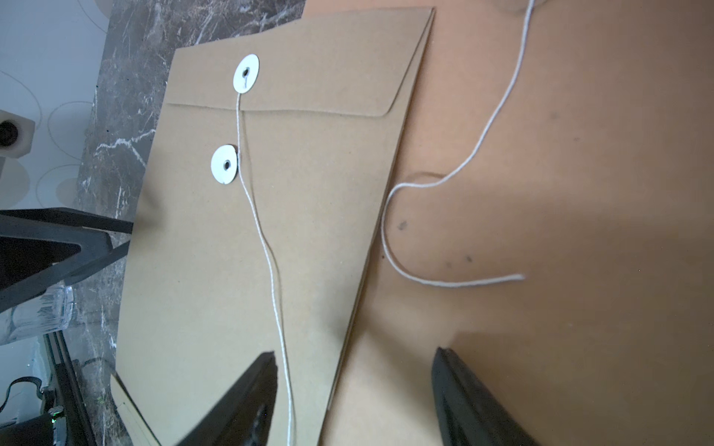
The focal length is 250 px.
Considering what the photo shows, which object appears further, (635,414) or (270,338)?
(270,338)

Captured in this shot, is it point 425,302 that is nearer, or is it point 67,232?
point 425,302

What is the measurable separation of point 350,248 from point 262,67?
5.09 inches

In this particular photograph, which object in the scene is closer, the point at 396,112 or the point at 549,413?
the point at 549,413

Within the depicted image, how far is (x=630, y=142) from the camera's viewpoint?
0.074 meters

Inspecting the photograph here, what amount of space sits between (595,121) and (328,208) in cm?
10.4

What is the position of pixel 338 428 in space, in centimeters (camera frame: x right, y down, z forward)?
(-0.8, 9.0, 11.6)

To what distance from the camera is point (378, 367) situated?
0.108m

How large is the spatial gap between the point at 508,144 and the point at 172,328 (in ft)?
0.814

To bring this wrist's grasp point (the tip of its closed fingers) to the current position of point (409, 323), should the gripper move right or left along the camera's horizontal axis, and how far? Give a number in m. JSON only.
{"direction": "right", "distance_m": 0.022}

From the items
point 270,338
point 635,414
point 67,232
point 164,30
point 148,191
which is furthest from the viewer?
point 164,30

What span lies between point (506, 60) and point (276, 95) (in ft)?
0.401

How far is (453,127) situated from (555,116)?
3.3 centimetres

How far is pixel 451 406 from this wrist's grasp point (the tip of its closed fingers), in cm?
3.4

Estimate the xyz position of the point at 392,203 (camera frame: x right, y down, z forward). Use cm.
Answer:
(1.6, -0.7, 11.1)

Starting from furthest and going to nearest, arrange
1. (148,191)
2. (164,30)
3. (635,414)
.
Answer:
(164,30)
(148,191)
(635,414)

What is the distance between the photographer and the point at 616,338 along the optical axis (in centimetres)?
7.2

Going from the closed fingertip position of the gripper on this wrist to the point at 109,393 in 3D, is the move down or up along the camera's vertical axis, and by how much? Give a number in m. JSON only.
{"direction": "down", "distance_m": 0.126}

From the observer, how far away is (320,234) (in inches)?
5.01

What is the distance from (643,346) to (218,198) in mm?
215

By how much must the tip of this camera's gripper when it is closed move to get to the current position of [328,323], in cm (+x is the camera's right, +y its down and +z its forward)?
(-1.4, -0.5, 2.5)

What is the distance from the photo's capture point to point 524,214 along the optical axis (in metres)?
0.086

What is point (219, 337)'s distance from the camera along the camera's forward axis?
165mm

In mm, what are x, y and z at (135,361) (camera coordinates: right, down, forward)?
(-198, 117, 224)

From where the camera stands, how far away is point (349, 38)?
127 mm

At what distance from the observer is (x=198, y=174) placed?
0.194 meters

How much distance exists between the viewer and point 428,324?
99 millimetres
